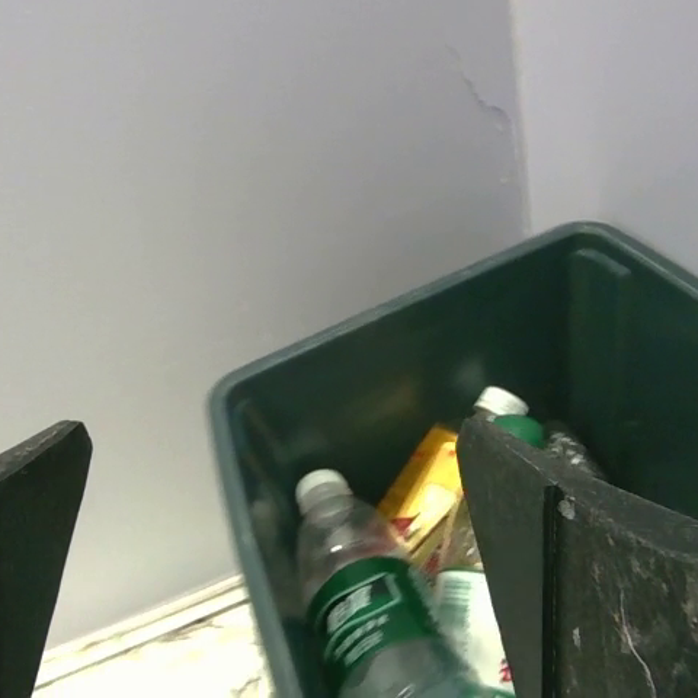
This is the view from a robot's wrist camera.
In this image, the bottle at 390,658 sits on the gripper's right.
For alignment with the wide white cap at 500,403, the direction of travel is right.
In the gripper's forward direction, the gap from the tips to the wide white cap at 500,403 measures 16 centimeters.
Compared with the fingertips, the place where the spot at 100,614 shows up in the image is lower.
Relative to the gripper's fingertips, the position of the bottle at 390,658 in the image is lower.
